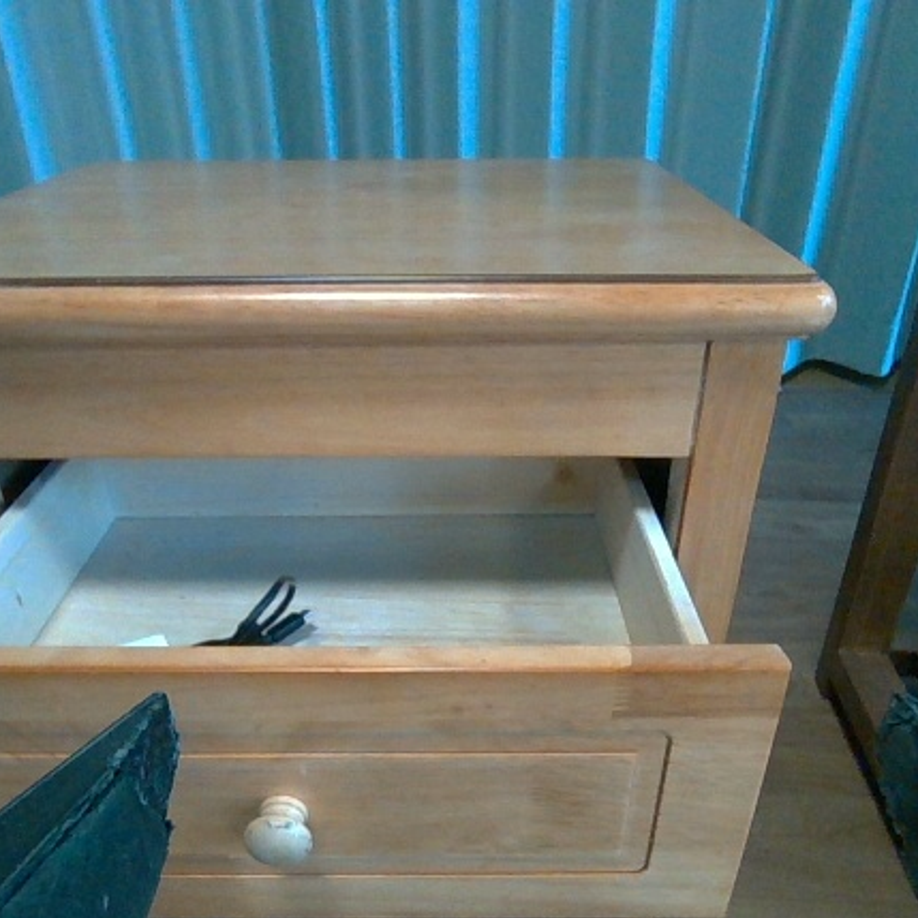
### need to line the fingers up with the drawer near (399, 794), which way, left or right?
left

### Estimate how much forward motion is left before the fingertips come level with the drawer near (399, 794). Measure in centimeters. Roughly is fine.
16 cm from the fingertips.

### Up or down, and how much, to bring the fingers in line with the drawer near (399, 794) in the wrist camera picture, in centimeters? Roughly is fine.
It's 18 cm down.

